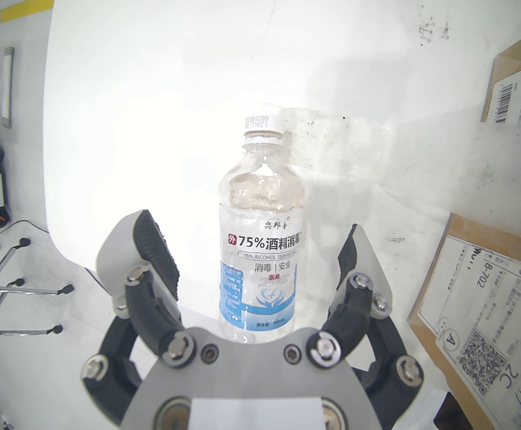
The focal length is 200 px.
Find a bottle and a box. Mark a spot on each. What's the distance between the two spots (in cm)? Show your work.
Bottle: at (261, 194), depth ≈ 13.0 cm
Box: at (458, 287), depth ≈ 12.8 cm
Difference in the image plane ≈ 15.5 cm
Depth difference = 13.0 − 12.8 = 0.2 cm
Distance = √(difference in the image plane² + depth difference²) = √(15.5² + 0.2²) = 15.5 cm
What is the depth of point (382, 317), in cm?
8.2
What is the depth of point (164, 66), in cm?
18.1
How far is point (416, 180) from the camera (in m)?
0.153
